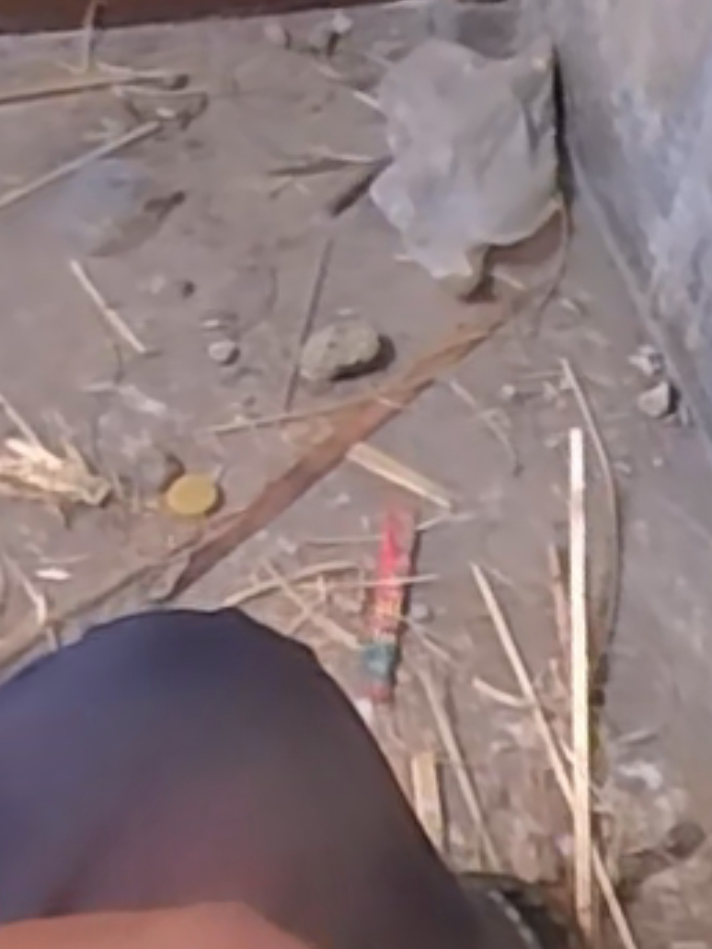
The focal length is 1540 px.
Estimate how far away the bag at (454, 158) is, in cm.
142.7
